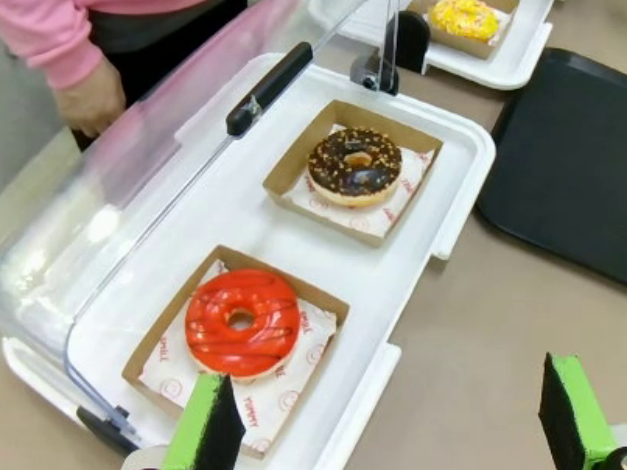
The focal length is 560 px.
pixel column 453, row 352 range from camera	0.463 m
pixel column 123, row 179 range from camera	0.321 m
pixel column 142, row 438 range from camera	0.399 m
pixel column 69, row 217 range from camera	0.308 m
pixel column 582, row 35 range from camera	0.740 m
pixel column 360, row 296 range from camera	0.486 m
